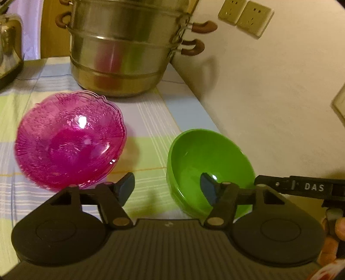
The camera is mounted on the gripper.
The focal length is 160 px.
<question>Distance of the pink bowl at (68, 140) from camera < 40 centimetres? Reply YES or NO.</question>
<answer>YES.</answer>
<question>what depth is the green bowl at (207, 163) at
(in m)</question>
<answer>0.274 metres.</answer>
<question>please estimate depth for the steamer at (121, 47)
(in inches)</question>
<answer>9.8 inches.</answer>
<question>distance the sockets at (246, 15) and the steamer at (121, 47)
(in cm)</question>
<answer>31.1 centimetres.</answer>
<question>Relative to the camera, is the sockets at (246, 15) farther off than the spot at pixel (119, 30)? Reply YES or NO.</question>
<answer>YES.</answer>
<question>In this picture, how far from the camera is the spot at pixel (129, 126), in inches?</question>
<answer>12.2 inches.</answer>
